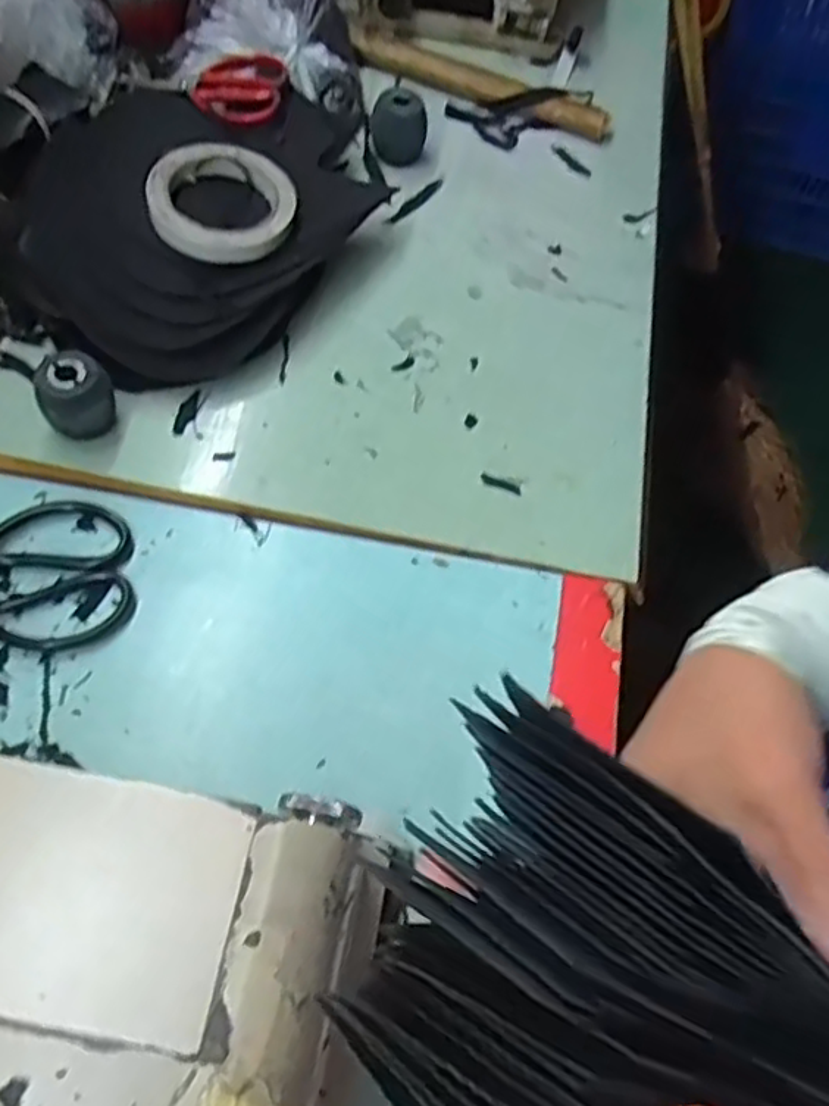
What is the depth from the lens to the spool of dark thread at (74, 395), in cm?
55.3
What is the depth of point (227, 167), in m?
0.582
